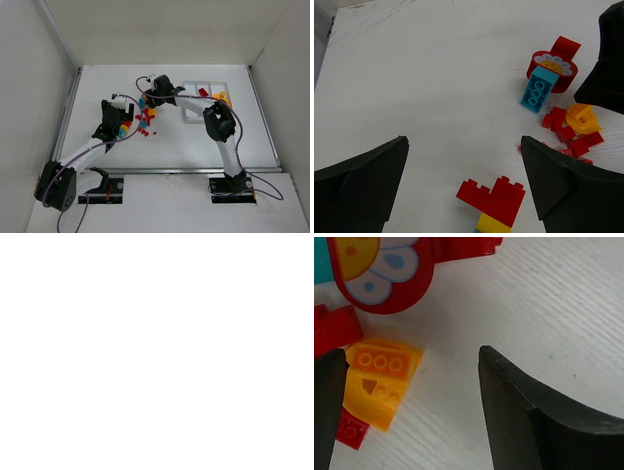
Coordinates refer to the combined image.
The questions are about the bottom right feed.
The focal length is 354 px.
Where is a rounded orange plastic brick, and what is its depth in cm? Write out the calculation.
Position in the image: (376, 376)
Endpoints: (354, 416), (391, 341)
Size in pixels = √((391 − 354)² + (416 − 341)²) = 84 px
Actual size ≈ 4.6 cm
Depth = focal length × actual size ÷ size in pixels = 354 × 4.6 ÷ 84 = 19.4 cm
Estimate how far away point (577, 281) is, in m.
0.175
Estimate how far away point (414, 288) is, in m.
0.134
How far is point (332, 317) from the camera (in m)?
0.180
